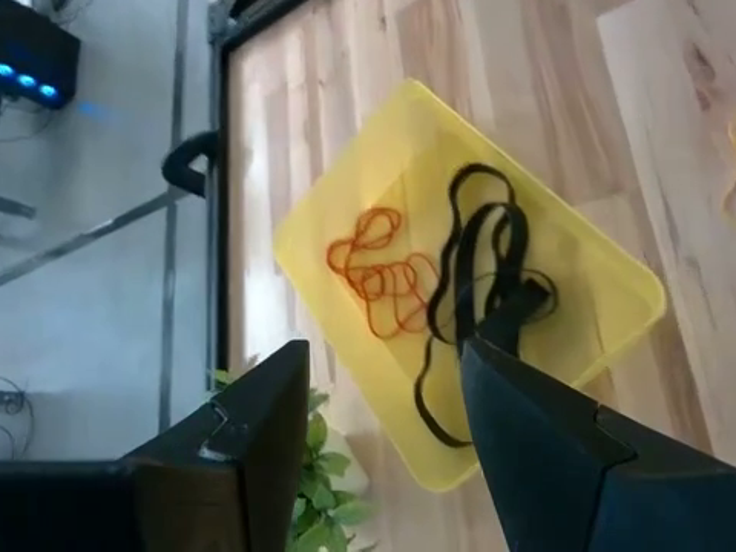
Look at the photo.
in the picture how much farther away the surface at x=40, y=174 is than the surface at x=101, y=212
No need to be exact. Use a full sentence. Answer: The surface at x=40, y=174 is more remote from the camera than the surface at x=101, y=212 by 557 mm.
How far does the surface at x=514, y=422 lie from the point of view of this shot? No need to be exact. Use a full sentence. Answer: The camera sees the surface at x=514, y=422 at a depth of 81 mm.
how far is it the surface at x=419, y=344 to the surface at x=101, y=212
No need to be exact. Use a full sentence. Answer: The distance from the surface at x=419, y=344 to the surface at x=101, y=212 is 2624 mm.
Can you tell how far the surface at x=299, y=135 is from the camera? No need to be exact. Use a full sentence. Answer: The surface at x=299, y=135 lies at roughly 542 mm from the camera.
